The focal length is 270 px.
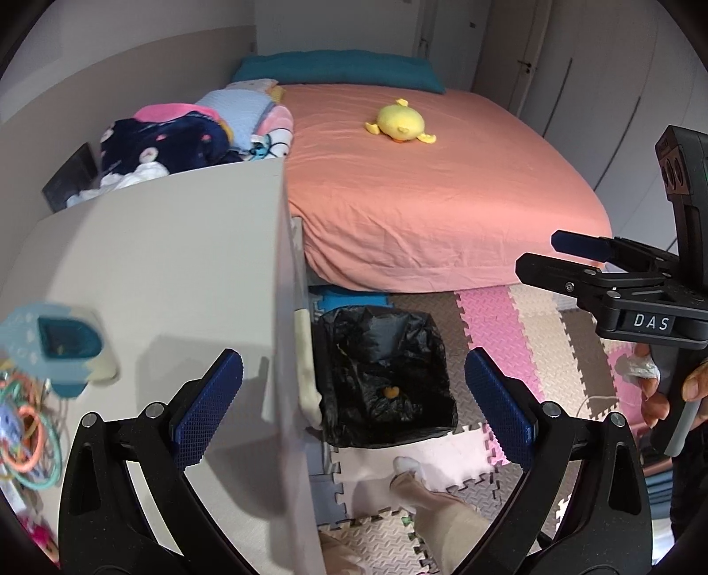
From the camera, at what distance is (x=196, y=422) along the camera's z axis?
6.7cm

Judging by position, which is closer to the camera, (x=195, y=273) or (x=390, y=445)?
(x=195, y=273)

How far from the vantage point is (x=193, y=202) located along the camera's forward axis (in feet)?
0.706

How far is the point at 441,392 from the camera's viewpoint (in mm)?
635

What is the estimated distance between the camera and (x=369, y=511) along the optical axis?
24.48 inches

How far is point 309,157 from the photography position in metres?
0.751

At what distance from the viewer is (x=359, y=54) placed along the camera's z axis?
1300 millimetres

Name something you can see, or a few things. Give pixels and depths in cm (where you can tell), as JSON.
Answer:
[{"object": "foam floor mats", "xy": [531, 336], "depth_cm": 95.9}, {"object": "bed", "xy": [421, 190], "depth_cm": 70.5}, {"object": "small orange scrap", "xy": [390, 392], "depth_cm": 68.0}, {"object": "crumpled white wad", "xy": [640, 369]}, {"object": "white desk", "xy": [177, 266], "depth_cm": 17.8}, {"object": "yellow plush", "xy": [401, 122], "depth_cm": 80.1}]

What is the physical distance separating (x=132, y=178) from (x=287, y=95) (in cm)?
122.9

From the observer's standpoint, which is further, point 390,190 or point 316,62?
point 316,62

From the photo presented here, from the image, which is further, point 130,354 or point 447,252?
point 447,252

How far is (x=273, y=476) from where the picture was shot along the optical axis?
0.402ft

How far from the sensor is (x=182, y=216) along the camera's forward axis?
0.674 feet

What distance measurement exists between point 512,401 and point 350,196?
66.4cm

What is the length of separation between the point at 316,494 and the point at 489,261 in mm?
905

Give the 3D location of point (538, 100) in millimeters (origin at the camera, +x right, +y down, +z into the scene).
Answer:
(1477, -1506, 1394)

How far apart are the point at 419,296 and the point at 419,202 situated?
1.443ft

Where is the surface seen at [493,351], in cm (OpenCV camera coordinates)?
(53.0, 24.1, 91.9)
